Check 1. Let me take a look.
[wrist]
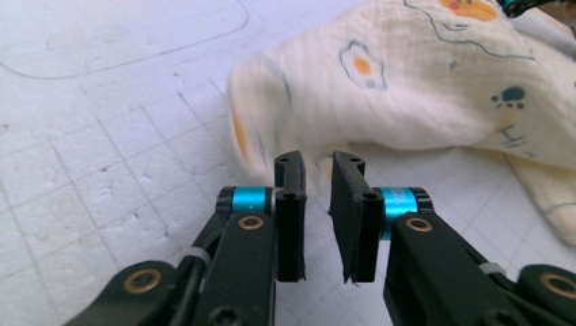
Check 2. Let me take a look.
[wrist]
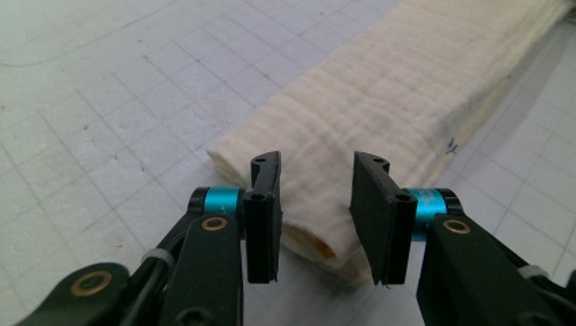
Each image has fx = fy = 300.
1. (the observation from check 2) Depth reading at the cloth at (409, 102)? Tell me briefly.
Looks like 5.7 inches.
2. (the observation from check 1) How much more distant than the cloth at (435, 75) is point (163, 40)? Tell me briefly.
1.6 inches.
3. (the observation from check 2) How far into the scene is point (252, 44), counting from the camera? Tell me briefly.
Point (252, 44) sits about 6.9 inches away.
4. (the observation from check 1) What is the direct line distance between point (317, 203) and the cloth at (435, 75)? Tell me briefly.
Around 3.1 inches, point to point.
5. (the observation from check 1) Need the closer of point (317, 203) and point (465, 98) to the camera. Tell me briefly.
Point (317, 203) is closer.
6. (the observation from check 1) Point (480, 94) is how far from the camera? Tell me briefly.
5.6 inches from the camera.
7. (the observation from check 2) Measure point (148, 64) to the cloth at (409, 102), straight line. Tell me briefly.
About 5.5 inches apart.
